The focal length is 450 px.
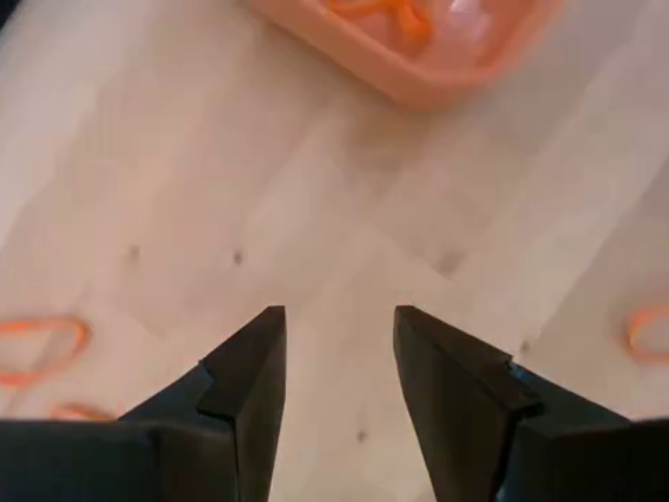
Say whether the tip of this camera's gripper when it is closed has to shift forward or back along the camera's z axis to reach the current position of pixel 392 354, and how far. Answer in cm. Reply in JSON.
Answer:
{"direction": "forward", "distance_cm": 10.1}

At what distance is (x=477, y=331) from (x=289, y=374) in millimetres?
89

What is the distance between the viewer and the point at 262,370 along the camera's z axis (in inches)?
2.84

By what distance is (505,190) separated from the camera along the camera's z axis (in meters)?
0.21

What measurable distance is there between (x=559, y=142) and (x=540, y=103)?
2.0 centimetres

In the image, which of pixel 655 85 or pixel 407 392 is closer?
pixel 407 392

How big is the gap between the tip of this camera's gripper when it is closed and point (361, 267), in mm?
104

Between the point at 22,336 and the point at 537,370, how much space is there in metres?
0.25

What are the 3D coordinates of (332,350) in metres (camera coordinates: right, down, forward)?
(-0.001, 0.047, 0.211)

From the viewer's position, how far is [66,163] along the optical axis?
0.21 metres

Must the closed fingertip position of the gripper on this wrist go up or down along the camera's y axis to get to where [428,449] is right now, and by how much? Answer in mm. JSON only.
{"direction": "down", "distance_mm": 18}

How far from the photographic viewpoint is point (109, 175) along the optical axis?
0.21 metres

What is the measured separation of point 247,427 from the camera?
6.2 centimetres

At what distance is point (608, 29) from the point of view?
215 mm

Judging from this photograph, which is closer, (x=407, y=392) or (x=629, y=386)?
(x=407, y=392)

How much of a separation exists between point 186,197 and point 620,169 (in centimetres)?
20.1

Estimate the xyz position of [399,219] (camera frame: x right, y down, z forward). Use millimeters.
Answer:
(30, -14, 213)

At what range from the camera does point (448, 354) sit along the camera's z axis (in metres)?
0.08

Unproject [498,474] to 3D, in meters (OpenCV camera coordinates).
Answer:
(0.023, 0.031, 0.064)

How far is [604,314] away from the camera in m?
0.21

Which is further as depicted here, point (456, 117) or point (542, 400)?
point (456, 117)

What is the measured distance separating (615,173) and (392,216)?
0.10 m

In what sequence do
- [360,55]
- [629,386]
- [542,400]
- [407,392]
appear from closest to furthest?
1. [542,400]
2. [407,392]
3. [360,55]
4. [629,386]

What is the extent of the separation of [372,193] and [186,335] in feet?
0.37

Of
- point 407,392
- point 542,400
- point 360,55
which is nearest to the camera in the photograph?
point 542,400

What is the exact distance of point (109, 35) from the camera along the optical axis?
21.6 cm

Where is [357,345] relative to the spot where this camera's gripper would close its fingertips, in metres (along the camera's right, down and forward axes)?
(0.009, 0.024, 0.101)
